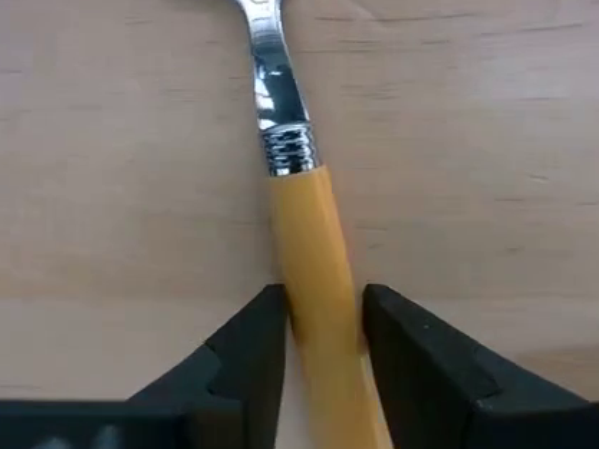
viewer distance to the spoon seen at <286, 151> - 10 centimeters
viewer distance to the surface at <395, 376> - 9 centimeters
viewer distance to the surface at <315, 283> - 10 centimeters
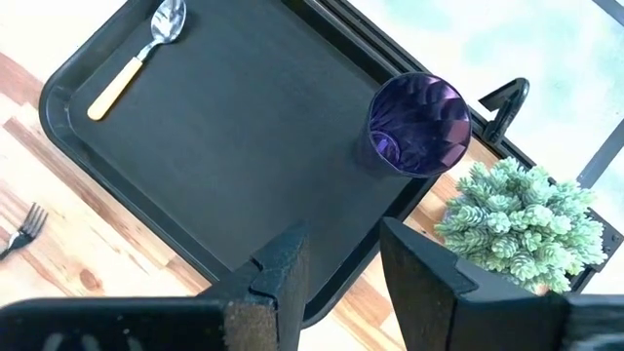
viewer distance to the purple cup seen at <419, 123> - 34 centimeters
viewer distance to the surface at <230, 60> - 43 centimeters
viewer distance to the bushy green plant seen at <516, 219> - 29 centimeters
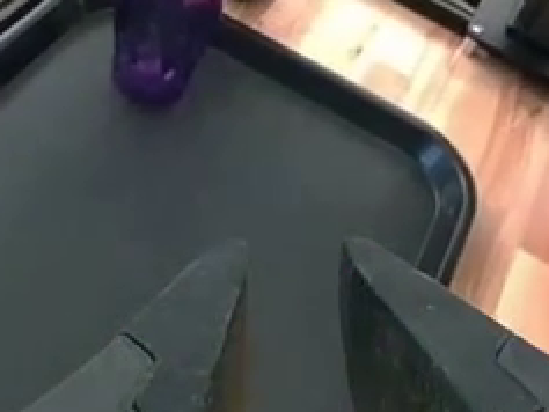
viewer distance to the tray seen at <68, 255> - 46 centimeters
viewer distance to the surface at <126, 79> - 54 centimeters
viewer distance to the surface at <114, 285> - 46 centimeters
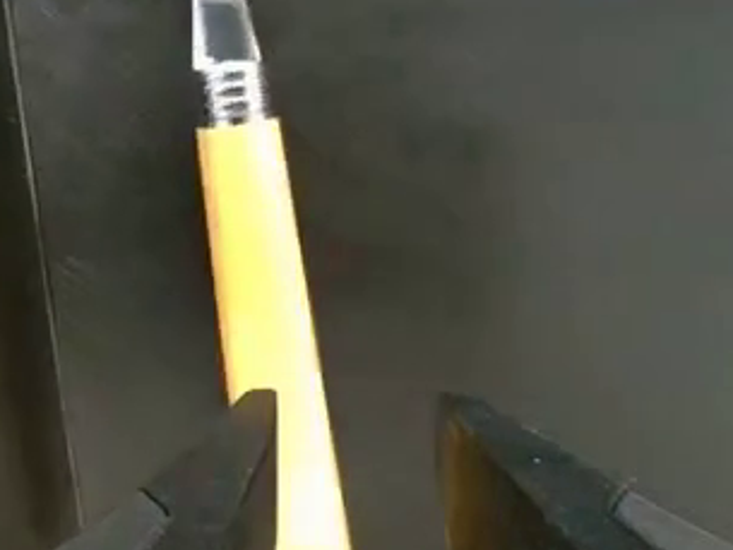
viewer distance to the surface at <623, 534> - 7 centimeters
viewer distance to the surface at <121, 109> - 13 centimeters
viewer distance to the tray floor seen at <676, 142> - 15 centimeters
